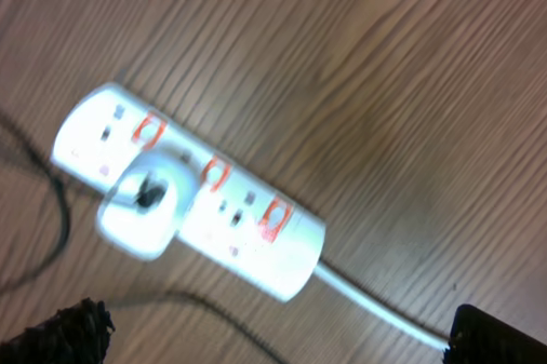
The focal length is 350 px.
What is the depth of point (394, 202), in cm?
29.0
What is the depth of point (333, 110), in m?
0.274
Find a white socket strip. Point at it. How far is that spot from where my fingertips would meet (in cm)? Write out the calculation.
Where the fingertips would meet: at (282, 321), depth ≈ 9.5 cm
White socket strip: at (244, 225), depth ≈ 26.0 cm
Forward = object depth - fingertip depth = 26.0 - 9.5 = 16.5 cm
Right of the fingertips ≈ -2.8 cm
Down from the fingertips ≈ -1.1 cm
Total distance = √(forward² + right² + down²) = √(16.5² + (-2.8)² + (-1.1)²) = 16.8 cm
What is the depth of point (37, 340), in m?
0.068
